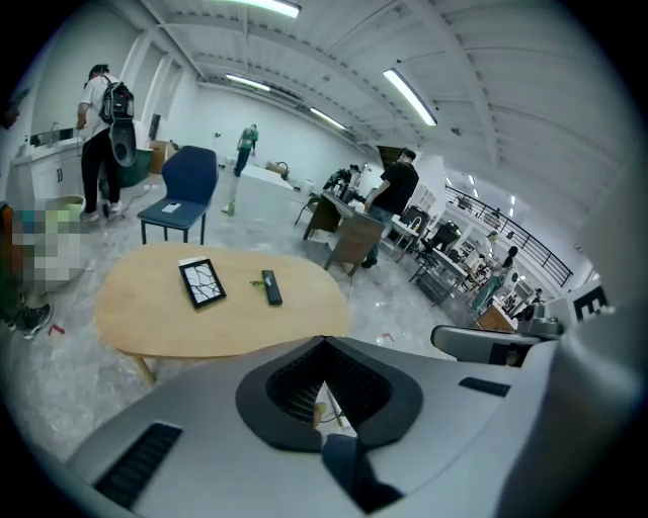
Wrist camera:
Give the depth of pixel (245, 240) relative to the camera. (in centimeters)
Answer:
159.1 cm
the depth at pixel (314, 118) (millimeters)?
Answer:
3857 mm
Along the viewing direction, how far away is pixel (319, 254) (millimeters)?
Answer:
2036 mm
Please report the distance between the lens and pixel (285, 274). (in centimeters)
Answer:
70.3 cm
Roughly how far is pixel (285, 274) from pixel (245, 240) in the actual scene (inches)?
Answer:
45.5 in
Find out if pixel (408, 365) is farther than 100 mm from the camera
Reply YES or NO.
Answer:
NO
